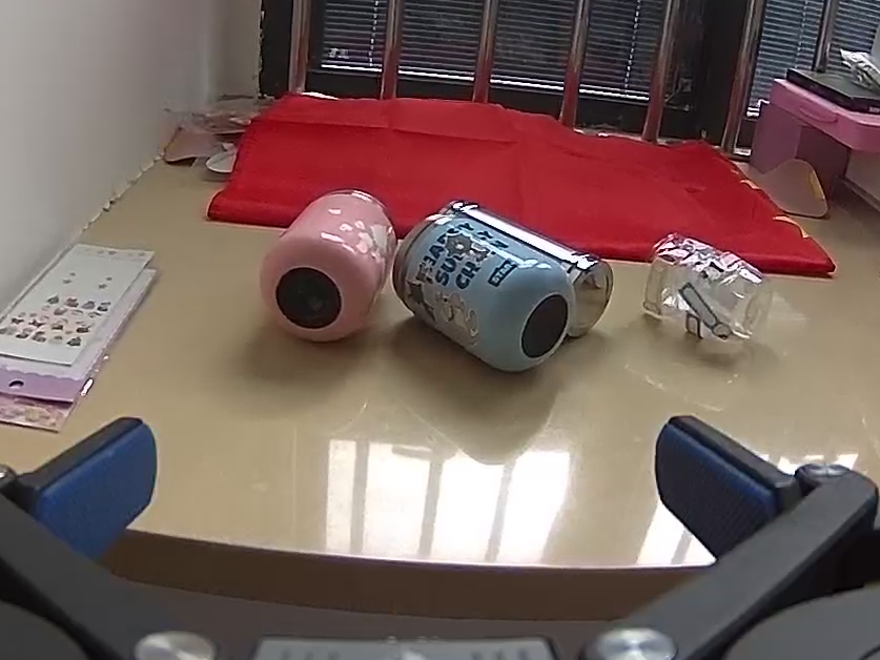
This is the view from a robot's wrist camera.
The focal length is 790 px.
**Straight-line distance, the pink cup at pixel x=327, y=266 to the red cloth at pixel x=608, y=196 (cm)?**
About 42.8 centimetres.

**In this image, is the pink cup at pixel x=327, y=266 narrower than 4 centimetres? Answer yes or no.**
no

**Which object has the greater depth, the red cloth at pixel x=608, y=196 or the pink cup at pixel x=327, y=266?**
The red cloth, I'd say.

